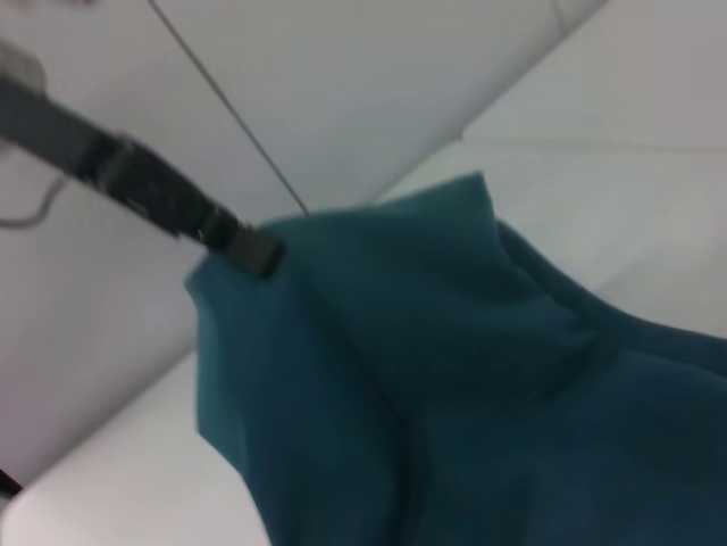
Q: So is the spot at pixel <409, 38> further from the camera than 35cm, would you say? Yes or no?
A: yes
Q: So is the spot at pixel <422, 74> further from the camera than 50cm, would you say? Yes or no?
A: yes
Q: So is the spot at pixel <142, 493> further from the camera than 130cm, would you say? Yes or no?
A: no
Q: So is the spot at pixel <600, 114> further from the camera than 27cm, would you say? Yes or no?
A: yes
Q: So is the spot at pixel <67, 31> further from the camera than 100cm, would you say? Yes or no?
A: no
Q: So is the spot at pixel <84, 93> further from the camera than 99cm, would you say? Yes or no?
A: no
